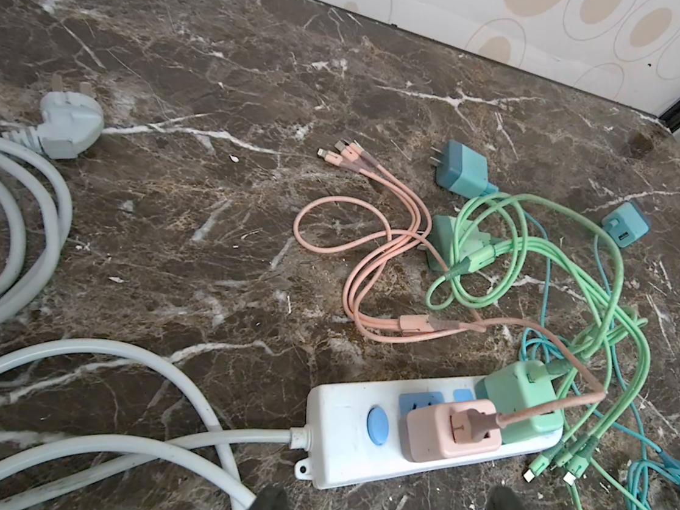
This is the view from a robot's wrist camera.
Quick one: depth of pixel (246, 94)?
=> Roughly 36.7 centimeters.
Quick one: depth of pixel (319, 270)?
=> Roughly 31.0 centimeters.
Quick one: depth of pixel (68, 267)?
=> Roughly 25.7 centimeters.
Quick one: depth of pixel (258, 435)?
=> Roughly 23.1 centimeters.
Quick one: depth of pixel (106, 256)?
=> Roughly 26.6 centimeters.
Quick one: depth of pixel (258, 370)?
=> Roughly 26.2 centimeters.
